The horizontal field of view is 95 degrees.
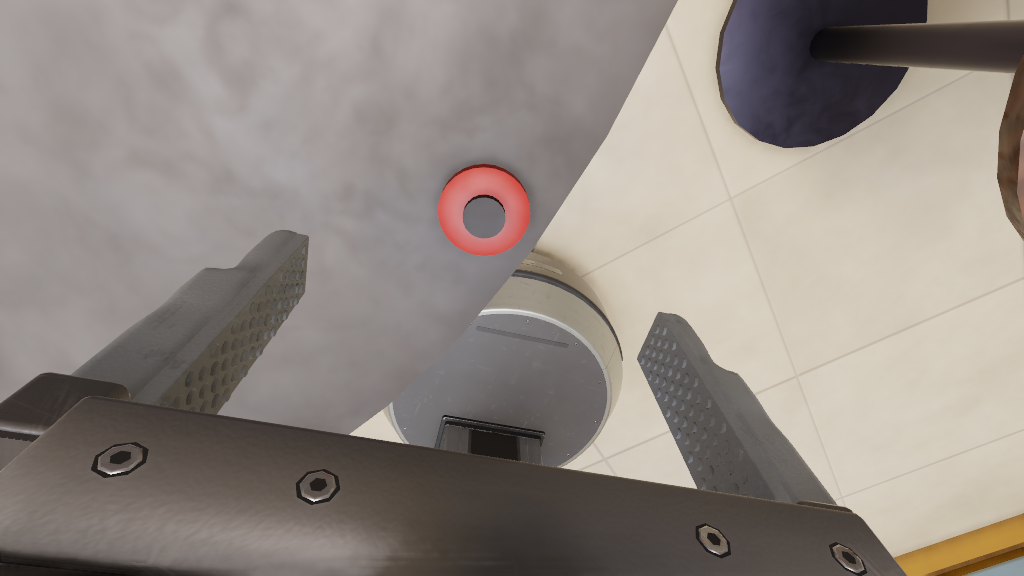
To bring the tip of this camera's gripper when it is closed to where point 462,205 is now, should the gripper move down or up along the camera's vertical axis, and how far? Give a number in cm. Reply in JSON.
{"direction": "up", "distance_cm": 4.3}

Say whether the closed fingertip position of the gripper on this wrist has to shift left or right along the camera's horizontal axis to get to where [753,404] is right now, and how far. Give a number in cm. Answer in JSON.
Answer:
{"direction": "right", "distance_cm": 6.9}

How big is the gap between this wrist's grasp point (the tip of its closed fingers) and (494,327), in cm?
77.7

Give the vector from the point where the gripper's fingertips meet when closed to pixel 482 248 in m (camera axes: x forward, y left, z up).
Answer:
(0.081, 0.006, 0.024)

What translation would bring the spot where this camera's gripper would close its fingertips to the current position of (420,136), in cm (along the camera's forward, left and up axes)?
(6.4, 3.4, 7.3)

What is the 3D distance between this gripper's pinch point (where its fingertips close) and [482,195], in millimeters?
82

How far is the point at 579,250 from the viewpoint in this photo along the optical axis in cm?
113.5

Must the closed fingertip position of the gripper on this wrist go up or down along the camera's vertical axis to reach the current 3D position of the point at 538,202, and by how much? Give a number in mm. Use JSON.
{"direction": "up", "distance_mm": 47}

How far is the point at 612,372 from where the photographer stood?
1.01m

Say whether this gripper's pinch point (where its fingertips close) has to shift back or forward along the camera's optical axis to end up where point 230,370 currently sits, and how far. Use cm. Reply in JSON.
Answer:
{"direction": "back", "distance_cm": 5.1}

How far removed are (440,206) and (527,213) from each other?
0.135 ft

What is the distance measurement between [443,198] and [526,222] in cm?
4.1

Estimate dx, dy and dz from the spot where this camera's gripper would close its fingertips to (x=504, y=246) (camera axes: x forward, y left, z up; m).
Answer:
(0.081, -0.004, 0.025)

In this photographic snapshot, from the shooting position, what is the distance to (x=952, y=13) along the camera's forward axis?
0.93 meters

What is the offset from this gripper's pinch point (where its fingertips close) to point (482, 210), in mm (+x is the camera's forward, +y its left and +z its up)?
(66, 6, 40)

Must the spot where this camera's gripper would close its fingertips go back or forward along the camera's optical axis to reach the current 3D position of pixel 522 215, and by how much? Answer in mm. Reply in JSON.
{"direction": "forward", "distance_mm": 74}

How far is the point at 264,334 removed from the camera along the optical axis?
4.65 inches

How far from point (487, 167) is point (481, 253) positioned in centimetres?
4.2

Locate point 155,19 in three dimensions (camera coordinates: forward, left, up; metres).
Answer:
(0.191, 0.143, 0.108)

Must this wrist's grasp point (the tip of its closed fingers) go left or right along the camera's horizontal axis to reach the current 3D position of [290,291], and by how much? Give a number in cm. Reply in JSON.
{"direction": "left", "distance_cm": 5.3}
